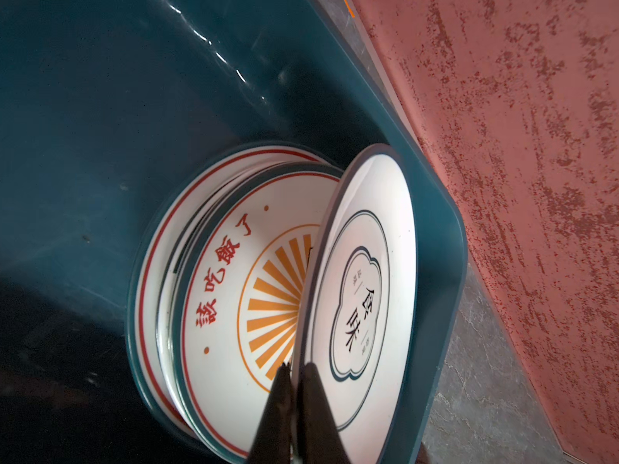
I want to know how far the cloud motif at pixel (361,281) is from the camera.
About 15.3 centimeters
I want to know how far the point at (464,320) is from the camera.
About 38.0 centimeters
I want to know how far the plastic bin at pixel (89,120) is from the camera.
About 13.7 centimeters
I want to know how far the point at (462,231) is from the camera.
About 22.6 centimeters
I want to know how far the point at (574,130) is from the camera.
About 25.0 centimeters
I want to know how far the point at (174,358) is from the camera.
About 12.6 centimeters
